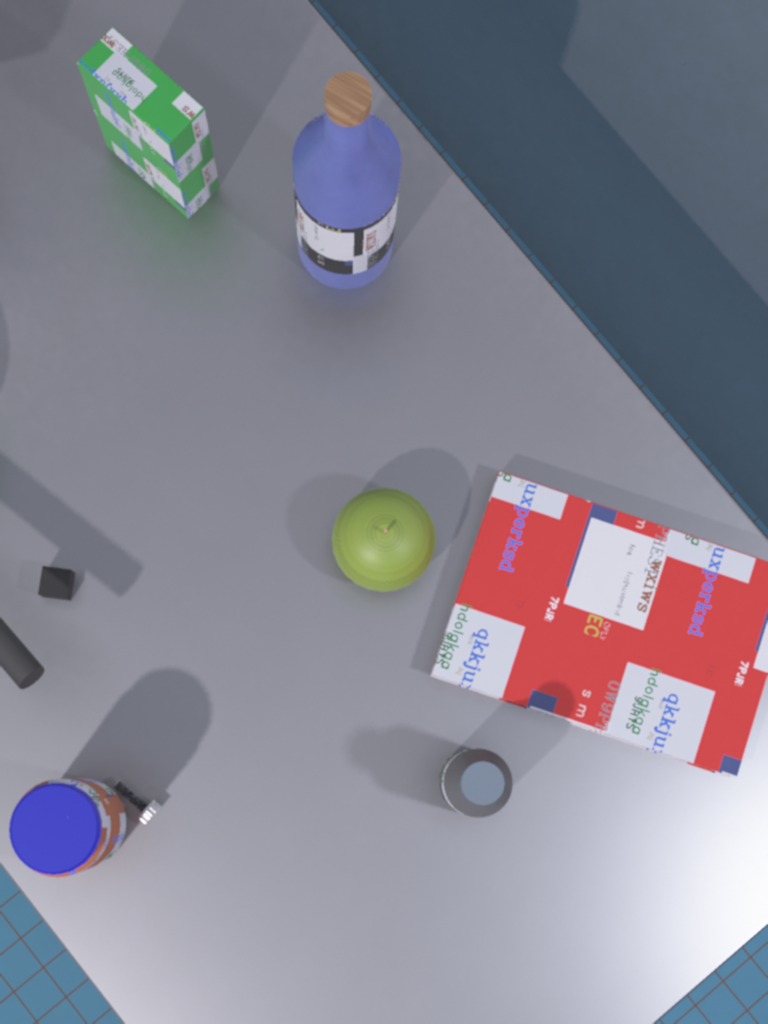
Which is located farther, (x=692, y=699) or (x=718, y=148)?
(x=718, y=148)

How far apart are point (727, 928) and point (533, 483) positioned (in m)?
0.369

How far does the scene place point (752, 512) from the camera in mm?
1995

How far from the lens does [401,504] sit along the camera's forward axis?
1.258 metres

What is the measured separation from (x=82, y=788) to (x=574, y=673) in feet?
1.238

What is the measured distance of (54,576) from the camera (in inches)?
50.64

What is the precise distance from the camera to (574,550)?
1298 mm

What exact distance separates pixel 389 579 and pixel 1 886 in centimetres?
86.3

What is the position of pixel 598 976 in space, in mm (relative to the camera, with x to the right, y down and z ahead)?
(162, 350, 1274)

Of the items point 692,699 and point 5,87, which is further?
point 5,87

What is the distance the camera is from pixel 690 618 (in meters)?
1.293

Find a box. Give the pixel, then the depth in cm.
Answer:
(150, 122), 119.5 cm

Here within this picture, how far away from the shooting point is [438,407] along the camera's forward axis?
1.338m

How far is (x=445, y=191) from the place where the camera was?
4.479ft

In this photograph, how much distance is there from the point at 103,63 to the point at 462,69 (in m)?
0.687

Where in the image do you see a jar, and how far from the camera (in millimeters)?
(67, 826), 1150 millimeters

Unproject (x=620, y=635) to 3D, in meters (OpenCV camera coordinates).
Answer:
(0.180, 0.094, 1.289)

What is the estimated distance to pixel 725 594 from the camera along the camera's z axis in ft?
4.253

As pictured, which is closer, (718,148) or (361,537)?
(361,537)
